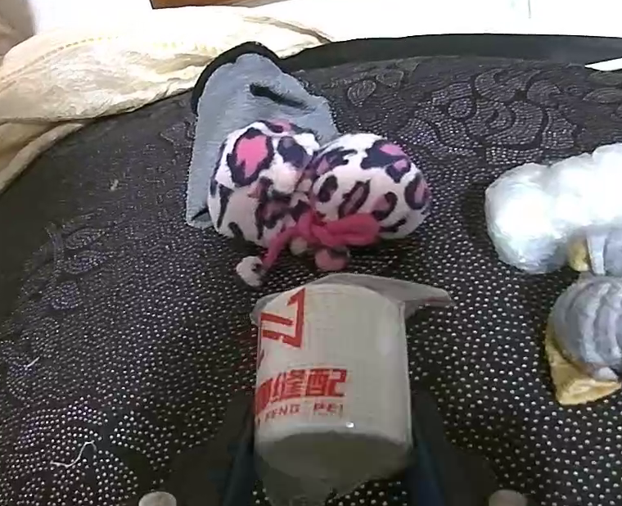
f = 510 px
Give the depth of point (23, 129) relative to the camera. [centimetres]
It's roughly 37.3 centimetres from the lens.
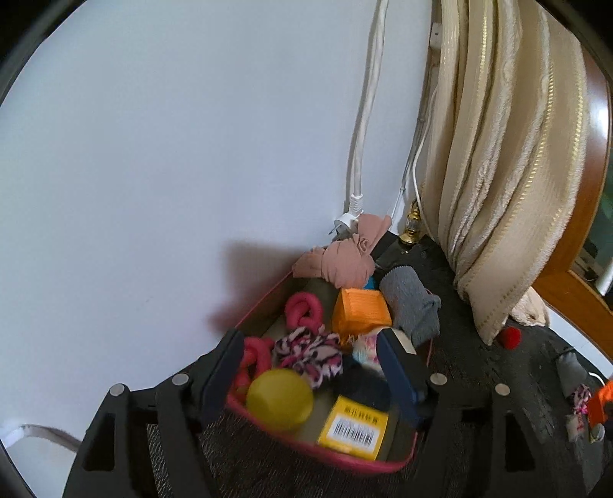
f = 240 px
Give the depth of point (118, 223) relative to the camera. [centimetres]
It's roughly 10.5 centimetres from the lens.
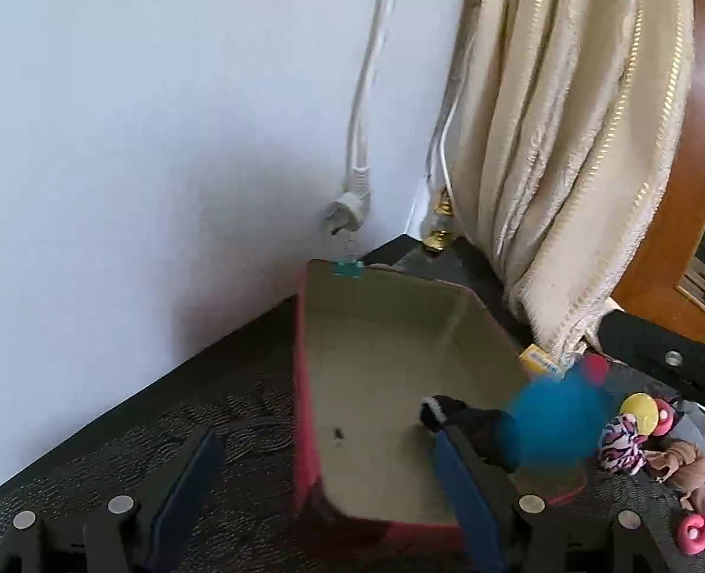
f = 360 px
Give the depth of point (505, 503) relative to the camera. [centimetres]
It's roughly 6.8 centimetres from the lens.
